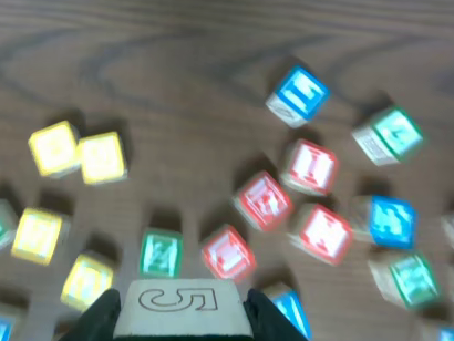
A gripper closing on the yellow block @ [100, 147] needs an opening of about 3.2 centimetres.
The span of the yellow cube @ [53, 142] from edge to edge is 3.3 centimetres.
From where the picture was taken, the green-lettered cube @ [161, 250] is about 26.6 centimetres away.
